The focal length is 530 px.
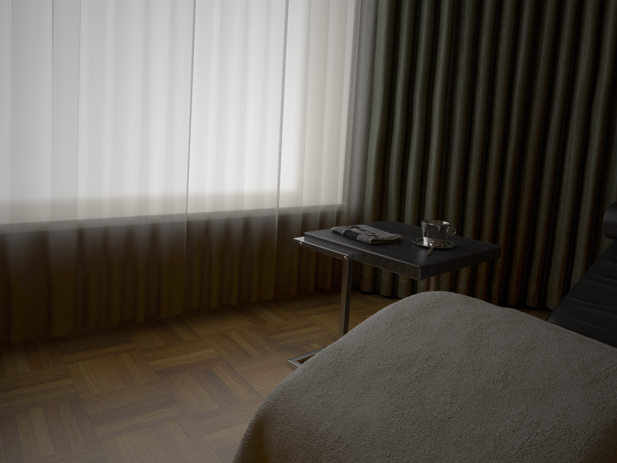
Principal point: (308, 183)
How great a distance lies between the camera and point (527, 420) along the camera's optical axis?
899 mm

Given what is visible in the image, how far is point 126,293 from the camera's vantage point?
7.38ft

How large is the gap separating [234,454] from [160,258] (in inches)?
39.8

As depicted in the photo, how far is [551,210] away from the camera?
2756 millimetres

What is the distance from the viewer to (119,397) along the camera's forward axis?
1.73 m

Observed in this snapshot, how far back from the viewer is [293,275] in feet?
8.78

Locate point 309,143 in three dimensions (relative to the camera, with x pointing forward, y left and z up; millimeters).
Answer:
(2669, -5, 199)

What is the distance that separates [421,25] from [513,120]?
0.65 meters

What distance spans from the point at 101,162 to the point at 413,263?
1.28 m

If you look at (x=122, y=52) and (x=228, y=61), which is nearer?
(x=122, y=52)

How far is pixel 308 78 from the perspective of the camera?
2596mm

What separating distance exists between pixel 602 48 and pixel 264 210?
70.4 inches

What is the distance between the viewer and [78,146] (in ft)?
6.79

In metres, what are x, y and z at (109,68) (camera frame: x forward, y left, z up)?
(2.09, 0.78, 0.45)

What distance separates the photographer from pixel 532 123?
104 inches

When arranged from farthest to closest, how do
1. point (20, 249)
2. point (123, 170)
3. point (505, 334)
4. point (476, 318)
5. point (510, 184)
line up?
point (510, 184) → point (123, 170) → point (20, 249) → point (476, 318) → point (505, 334)

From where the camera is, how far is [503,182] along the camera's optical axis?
270 cm

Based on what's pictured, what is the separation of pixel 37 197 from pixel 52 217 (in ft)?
0.31

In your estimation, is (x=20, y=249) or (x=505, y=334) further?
(x=20, y=249)

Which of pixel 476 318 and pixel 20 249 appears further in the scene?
pixel 20 249

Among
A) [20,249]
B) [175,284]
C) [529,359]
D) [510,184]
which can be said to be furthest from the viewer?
[510,184]

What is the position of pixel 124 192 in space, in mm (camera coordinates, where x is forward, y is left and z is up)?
(2169, 750, -37)

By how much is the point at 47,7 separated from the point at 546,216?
7.97 feet
